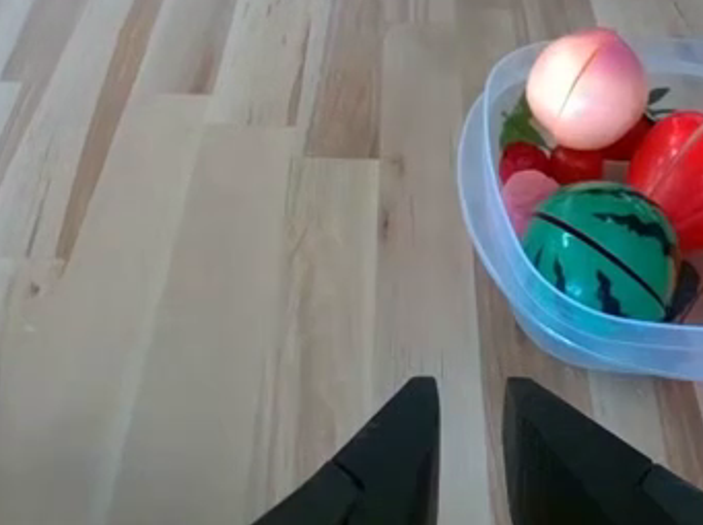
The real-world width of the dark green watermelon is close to 6 centimeters.
